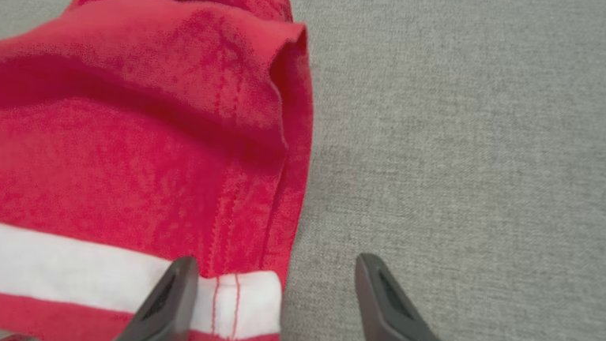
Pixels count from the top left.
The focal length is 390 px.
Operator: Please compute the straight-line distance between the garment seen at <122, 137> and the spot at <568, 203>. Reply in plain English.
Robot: Measured point to point, the garment seen at <122, 137> and the spot at <568, 203> are 15.7 cm apart.
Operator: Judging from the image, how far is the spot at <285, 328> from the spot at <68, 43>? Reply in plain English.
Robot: The segment joining the spot at <285, 328> and the spot at <68, 43> has a length of 11.7 cm.
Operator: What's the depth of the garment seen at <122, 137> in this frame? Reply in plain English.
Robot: The garment seen at <122, 137> has a depth from the camera of 13.5 cm.
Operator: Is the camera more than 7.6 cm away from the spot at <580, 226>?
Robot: yes
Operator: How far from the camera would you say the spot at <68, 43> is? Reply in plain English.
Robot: In camera coordinates, the spot at <68, 43> has a depth of 12.8 cm.
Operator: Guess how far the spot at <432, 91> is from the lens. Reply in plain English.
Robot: The range from the camera to the spot at <432, 91> is 18.1 cm.
